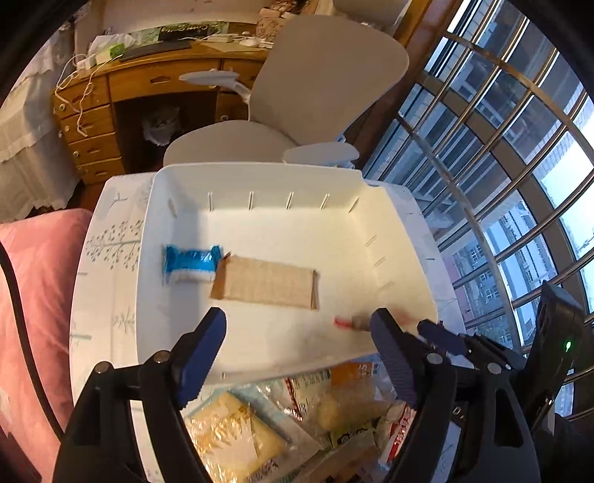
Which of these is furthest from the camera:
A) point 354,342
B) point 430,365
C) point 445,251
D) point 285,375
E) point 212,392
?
point 445,251

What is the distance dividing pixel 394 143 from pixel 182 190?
797 millimetres

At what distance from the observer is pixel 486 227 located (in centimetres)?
41.7

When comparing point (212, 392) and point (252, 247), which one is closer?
point (212, 392)

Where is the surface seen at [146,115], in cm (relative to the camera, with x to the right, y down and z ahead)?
(-88.7, -80.8, 96.1)

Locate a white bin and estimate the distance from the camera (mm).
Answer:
[256, 175], 288 mm

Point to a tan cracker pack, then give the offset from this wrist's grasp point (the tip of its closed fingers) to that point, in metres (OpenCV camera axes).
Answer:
(266, 284), offset (-0.038, 0.007, 0.155)

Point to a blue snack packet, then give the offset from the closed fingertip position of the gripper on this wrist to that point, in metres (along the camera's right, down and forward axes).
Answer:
[191,262], offset (-0.127, -0.022, 0.129)

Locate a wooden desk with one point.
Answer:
(123, 82)

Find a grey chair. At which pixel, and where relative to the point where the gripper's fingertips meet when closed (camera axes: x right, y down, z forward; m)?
(327,74), offset (0.090, -0.549, 0.387)

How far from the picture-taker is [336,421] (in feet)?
0.625

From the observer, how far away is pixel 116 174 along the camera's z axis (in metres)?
0.898

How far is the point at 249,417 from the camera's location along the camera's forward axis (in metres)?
0.191

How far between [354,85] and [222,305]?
2.008 feet

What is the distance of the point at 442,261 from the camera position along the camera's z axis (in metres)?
0.414

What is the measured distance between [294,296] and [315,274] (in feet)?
0.151

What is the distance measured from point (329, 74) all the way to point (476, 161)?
1.535 ft

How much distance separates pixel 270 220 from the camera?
1.116ft

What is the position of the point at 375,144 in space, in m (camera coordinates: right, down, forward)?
(0.303, -0.411, 0.777)

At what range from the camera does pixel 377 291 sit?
12.89 inches

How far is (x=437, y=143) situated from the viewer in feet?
1.749

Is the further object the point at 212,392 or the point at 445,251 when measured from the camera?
the point at 445,251
